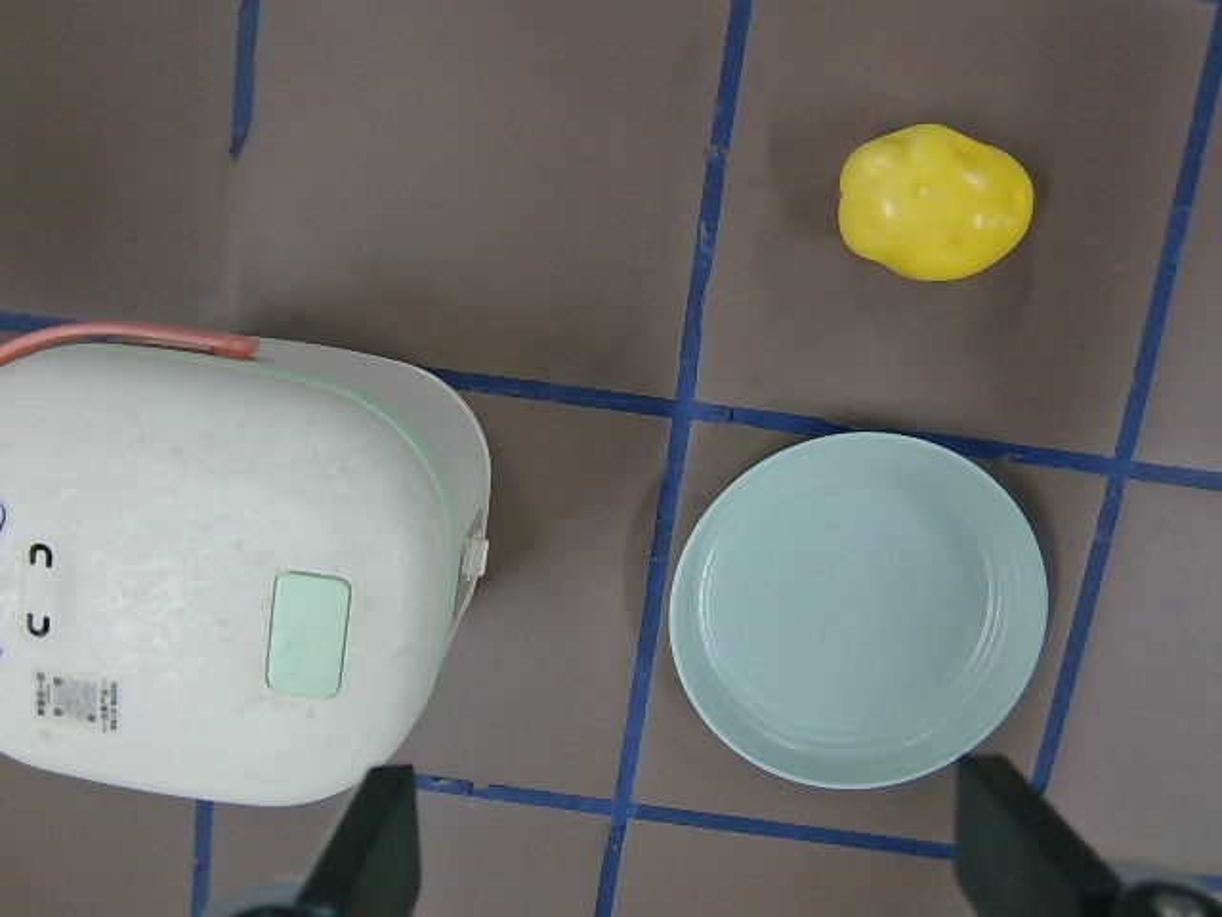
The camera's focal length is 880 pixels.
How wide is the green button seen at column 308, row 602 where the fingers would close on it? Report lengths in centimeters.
2.6 centimeters

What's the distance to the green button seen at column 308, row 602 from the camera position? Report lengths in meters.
0.307 meters

